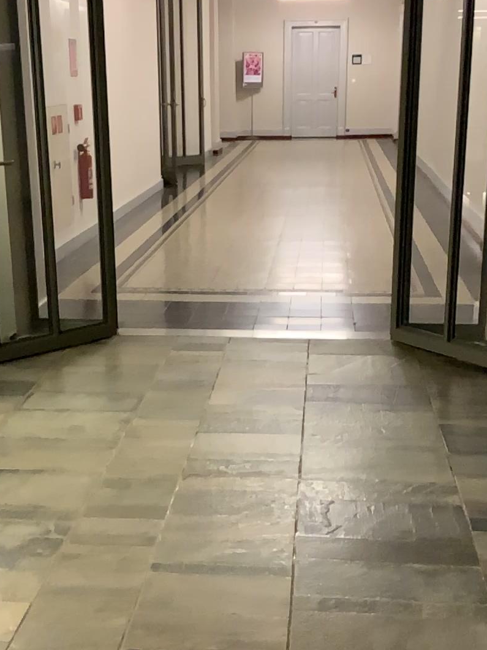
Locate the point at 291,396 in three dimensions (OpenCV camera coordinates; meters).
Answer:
(0.22, 0.33, 4.53)

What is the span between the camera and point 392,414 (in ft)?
14.2

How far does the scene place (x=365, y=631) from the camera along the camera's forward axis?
8.87 ft

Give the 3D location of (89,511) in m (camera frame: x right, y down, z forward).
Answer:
(-0.54, 0.66, 3.44)

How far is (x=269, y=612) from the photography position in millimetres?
2800

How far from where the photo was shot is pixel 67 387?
4.65 metres

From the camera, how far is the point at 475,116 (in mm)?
4792

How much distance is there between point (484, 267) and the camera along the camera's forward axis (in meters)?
4.81

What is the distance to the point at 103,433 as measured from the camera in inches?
162

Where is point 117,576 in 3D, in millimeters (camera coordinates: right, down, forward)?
(-390, 776, 3010)

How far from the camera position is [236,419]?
4263 mm

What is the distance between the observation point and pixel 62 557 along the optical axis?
312 cm
